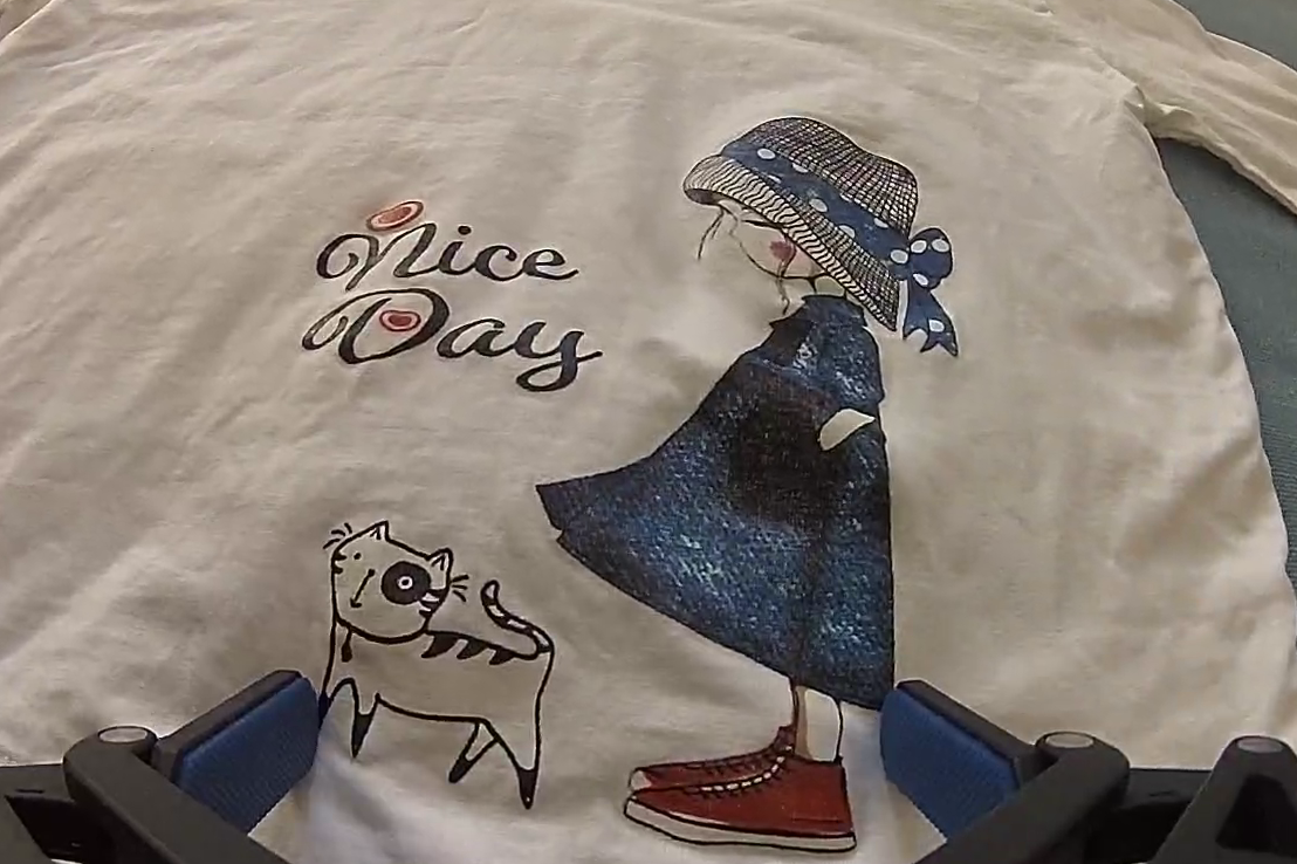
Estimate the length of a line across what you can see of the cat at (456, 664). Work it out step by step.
Actual size ≈ 4.0 cm
Edges: (329, 648), (549, 676)
Size in the image = √((549 - 329)² + (676 - 648)²) = 222 px
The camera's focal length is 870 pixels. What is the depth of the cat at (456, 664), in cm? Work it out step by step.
Distance from the camera = focal length · actual size / size in the image = 870 · 4.0 / 222 = 15.7 cm
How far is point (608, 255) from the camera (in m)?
0.201
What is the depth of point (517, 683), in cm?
14.8
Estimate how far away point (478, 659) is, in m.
0.150
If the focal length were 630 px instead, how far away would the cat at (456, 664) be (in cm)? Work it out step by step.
Distance from the camera = focal length · actual size / size in the image = 630 · 4.0 / 222 = 11.4 cm
